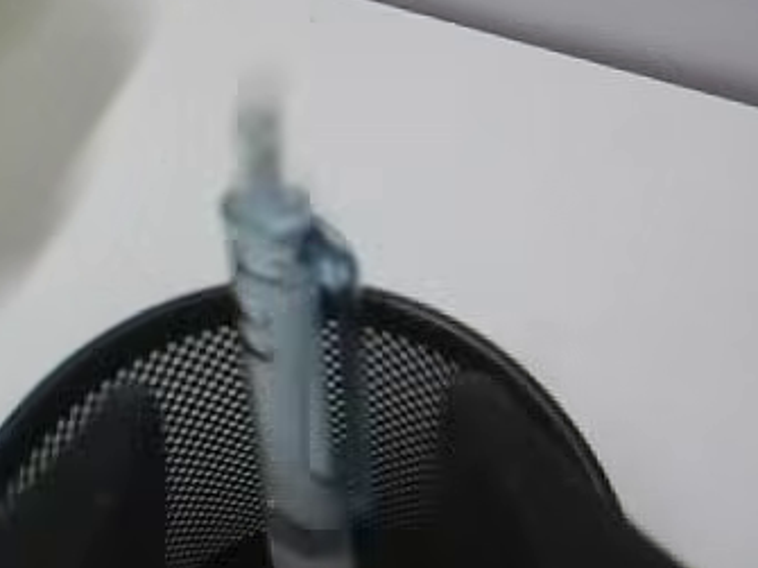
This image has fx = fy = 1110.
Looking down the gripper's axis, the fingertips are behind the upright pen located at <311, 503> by 0.006 metres.
